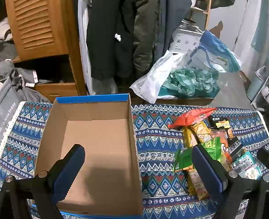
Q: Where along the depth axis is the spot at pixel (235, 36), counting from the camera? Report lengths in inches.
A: 49.9 inches
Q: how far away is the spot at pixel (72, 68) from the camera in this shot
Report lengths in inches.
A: 27.5 inches
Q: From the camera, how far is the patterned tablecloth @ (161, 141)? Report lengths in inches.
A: 15.2 inches
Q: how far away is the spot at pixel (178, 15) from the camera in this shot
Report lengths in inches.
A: 17.4 inches
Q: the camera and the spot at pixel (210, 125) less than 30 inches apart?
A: yes
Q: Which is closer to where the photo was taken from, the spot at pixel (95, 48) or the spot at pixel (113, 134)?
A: the spot at pixel (113, 134)
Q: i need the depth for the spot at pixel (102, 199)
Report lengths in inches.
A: 11.2 inches
